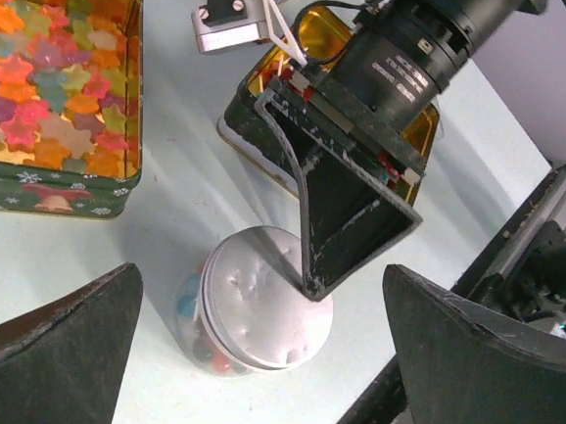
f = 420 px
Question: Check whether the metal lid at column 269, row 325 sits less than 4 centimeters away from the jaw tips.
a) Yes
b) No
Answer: b

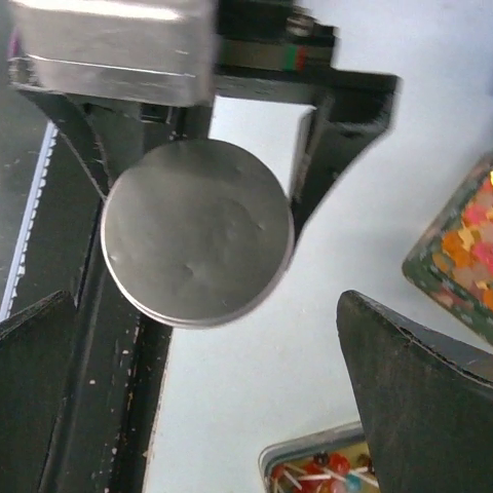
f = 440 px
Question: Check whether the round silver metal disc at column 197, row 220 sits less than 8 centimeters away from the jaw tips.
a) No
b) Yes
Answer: b

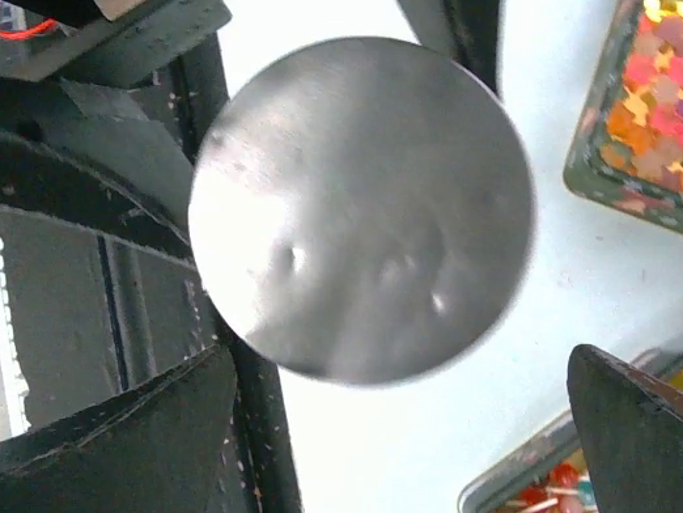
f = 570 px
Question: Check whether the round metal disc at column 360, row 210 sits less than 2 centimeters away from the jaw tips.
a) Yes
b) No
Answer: b

